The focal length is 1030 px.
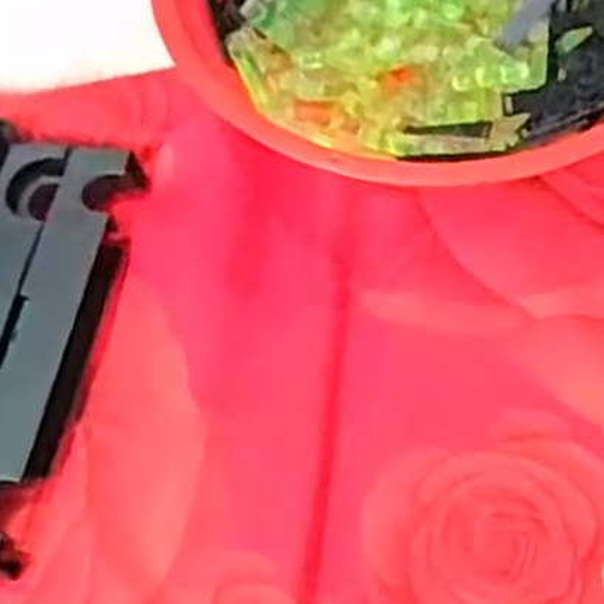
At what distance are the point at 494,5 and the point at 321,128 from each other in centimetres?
9.9

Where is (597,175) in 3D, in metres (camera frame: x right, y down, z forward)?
(0.135, -0.058, 0.461)

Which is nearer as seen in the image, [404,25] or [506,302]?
[506,302]

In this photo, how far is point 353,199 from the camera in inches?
18.63

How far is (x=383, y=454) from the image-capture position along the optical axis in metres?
0.425

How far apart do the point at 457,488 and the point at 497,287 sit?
0.089 meters

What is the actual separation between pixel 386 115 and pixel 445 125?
0.030m

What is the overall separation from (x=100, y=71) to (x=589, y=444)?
1.026 ft

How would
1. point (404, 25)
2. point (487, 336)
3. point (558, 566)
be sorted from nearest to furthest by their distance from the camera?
1. point (558, 566)
2. point (487, 336)
3. point (404, 25)

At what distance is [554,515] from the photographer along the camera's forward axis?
15.76 inches

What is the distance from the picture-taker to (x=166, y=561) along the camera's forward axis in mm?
412

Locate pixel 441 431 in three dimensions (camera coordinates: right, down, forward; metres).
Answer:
(0.058, 0.054, 0.425)

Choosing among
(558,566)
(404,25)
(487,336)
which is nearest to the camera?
(558,566)

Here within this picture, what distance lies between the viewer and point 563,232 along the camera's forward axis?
45.0 cm

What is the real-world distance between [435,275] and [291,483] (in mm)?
109

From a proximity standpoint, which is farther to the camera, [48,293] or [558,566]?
[48,293]

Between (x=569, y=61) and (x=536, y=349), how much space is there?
12.4 cm

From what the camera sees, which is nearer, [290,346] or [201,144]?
[290,346]

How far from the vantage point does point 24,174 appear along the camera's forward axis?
0.496m

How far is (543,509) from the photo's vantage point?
1.321 ft

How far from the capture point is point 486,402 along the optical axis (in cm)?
42.6

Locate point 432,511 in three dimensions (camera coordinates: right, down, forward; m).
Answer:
(0.053, 0.085, 0.411)

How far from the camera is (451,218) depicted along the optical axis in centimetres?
45.7
